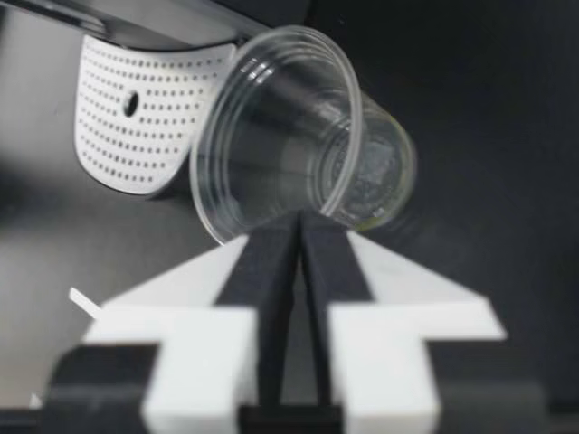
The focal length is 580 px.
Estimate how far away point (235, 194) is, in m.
0.256
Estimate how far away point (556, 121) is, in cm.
21.9
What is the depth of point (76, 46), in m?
0.521
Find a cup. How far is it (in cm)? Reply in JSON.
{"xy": [294, 139], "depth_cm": 28.2}
